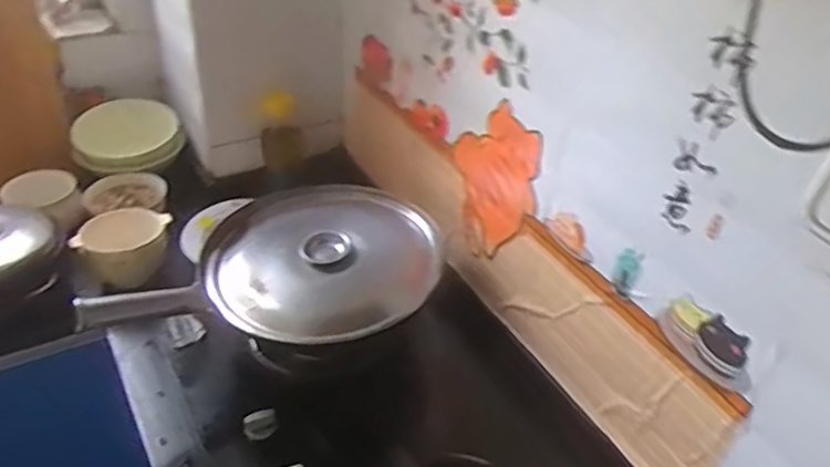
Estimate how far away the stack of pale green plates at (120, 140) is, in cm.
136.6
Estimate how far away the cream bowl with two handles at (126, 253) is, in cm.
117.5
